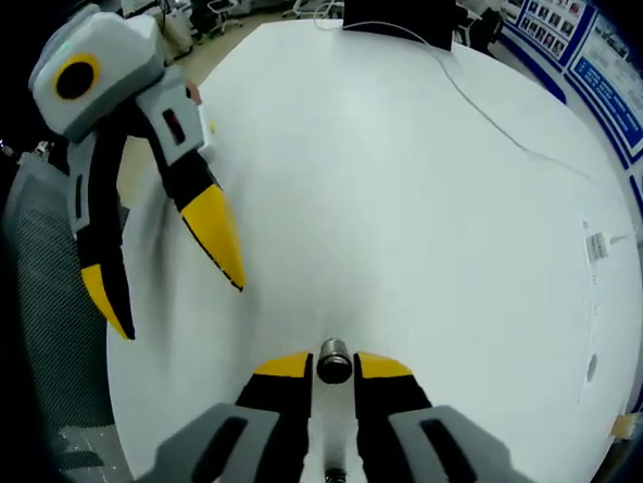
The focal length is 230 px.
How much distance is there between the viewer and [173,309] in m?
0.149

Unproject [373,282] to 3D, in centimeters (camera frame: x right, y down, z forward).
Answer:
(3.5, 2.8, 15.3)

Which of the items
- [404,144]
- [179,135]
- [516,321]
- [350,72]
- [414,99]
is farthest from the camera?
[350,72]

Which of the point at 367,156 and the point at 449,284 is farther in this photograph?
the point at 367,156

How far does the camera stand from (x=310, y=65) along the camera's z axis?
24.9 centimetres

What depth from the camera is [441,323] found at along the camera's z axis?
5.52 inches

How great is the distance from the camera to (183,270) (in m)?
0.159

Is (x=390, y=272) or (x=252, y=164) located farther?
(x=252, y=164)

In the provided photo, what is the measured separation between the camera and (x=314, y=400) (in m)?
0.127

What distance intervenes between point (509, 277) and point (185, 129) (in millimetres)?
250

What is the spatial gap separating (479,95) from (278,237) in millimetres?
356

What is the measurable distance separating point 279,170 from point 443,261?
0.496ft

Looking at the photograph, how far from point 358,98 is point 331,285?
7.99 inches

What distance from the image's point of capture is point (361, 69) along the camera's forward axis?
0.243m

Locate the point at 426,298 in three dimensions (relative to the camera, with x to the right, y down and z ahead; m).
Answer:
(0.074, 0.040, 0.147)

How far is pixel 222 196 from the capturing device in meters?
0.092

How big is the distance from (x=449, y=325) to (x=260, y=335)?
0.134 m

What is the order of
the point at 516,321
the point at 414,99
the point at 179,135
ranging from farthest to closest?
the point at 414,99 > the point at 516,321 > the point at 179,135

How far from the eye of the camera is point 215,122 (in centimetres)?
21.4

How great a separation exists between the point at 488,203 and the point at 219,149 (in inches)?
10.34

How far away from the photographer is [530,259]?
151mm

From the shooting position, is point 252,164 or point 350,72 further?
point 350,72

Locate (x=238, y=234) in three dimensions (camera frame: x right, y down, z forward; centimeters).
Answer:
(-6.4, -0.6, 16.7)
